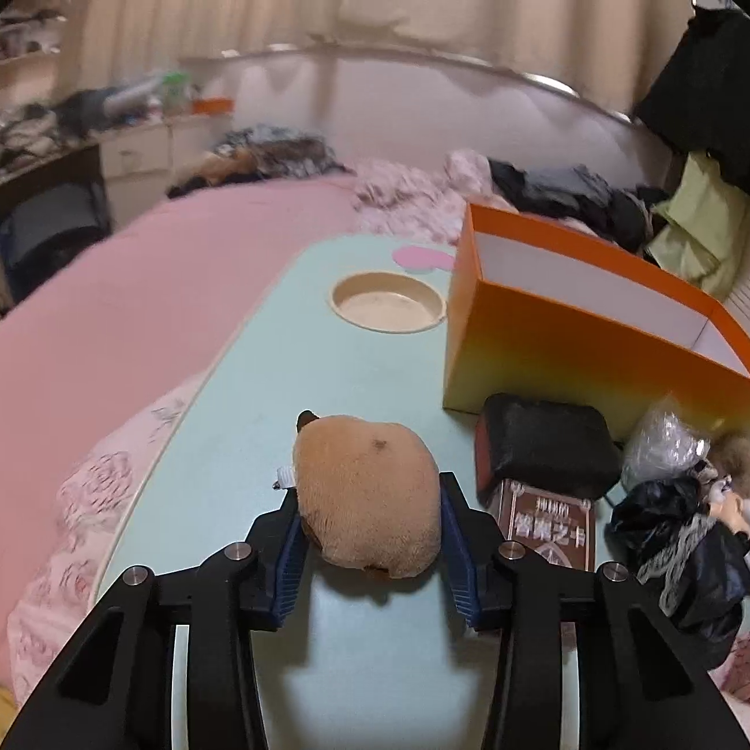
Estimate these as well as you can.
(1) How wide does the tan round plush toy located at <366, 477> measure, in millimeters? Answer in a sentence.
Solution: The width of the tan round plush toy located at <366, 477> is 41 millimeters.
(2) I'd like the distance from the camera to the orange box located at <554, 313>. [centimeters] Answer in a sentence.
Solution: From the lens, the orange box located at <554, 313> is about 11.5 centimeters away.
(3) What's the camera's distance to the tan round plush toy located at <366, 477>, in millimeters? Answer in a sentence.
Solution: The distance between the lens and the tan round plush toy located at <366, 477> is 97 millimeters.
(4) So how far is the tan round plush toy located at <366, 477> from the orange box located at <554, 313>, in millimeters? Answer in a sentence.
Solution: A string stretched from the tan round plush toy located at <366, 477> to the orange box located at <554, 313> would measure 87 millimeters.
